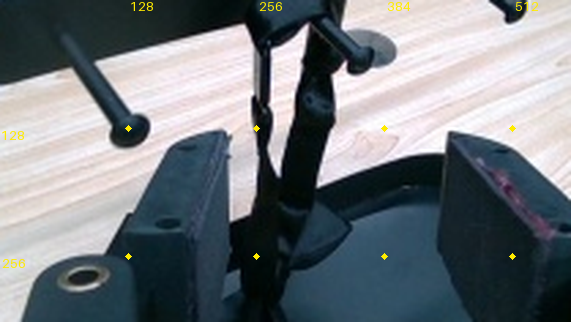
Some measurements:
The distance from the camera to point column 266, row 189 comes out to 219 mm.
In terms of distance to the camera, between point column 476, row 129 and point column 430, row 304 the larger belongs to point column 476, row 129.
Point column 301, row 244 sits 259 mm from the camera.
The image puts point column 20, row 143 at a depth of 368 mm.
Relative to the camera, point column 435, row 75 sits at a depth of 455 mm.
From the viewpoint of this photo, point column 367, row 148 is 394 mm away.
